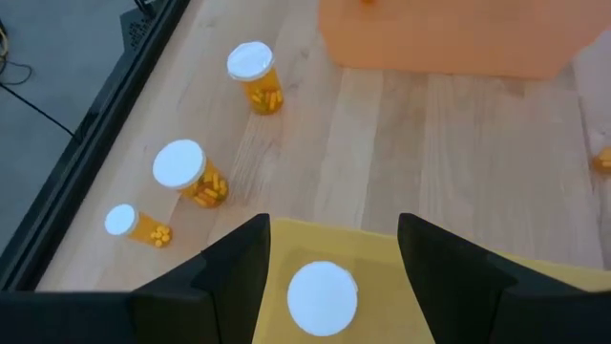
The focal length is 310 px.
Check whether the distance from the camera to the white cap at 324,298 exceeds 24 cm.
no
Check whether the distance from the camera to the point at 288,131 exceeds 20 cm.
yes
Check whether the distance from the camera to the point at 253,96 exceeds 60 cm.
no
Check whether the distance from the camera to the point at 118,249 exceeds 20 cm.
yes
